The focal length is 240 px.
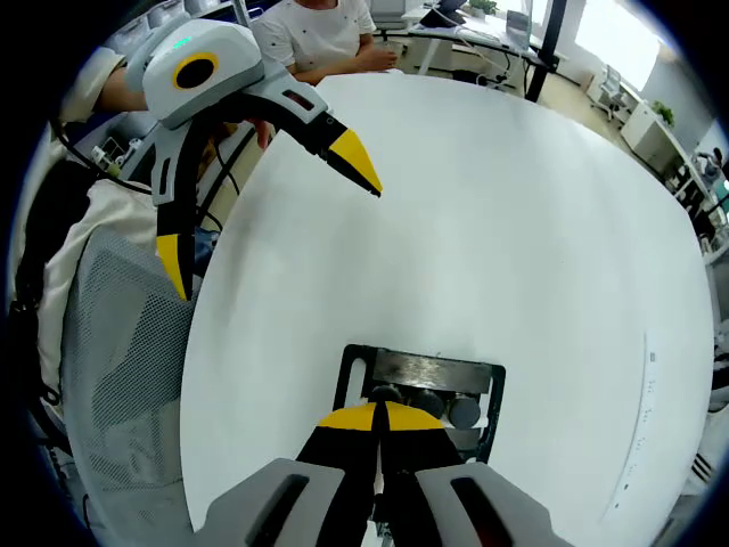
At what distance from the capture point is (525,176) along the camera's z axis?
0.785ft

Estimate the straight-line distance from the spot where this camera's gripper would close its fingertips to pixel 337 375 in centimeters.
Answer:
7.5

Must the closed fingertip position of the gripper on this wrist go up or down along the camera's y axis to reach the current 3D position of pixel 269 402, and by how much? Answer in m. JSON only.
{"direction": "down", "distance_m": 0.043}

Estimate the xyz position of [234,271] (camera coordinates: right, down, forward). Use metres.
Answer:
(-0.152, -0.018, 0.229)

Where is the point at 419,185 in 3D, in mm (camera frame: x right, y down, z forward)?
(49, -112, 241)

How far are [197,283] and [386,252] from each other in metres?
0.22

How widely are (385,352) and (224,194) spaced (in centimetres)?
151.5

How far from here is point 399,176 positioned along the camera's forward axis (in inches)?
9.72

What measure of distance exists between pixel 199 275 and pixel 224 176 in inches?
55.34

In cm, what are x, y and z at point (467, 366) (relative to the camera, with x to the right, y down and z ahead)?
(6.2, 5.2, 14.7)

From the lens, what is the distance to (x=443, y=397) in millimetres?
138

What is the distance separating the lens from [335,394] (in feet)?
0.60

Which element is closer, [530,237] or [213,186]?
[530,237]

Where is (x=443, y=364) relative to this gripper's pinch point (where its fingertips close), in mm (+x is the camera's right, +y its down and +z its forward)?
(41, -12, 23)

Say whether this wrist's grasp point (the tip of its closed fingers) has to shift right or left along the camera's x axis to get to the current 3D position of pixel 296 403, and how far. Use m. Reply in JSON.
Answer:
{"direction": "left", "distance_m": 0.072}

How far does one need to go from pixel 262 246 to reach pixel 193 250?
0.10 m

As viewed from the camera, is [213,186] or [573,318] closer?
[573,318]

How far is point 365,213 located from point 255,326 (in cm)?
15.5

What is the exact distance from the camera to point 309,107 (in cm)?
12.3

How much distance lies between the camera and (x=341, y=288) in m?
0.21

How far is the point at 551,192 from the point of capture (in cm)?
23.1

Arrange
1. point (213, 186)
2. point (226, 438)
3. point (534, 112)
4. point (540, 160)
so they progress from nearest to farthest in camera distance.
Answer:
1. point (226, 438)
2. point (540, 160)
3. point (534, 112)
4. point (213, 186)

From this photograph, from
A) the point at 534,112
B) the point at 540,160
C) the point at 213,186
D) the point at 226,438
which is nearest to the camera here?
the point at 226,438

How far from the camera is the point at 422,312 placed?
201mm

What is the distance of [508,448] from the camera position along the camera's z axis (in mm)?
157

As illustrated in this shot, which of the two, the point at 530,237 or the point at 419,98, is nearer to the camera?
the point at 530,237

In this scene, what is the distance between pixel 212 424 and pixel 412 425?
23.0 centimetres
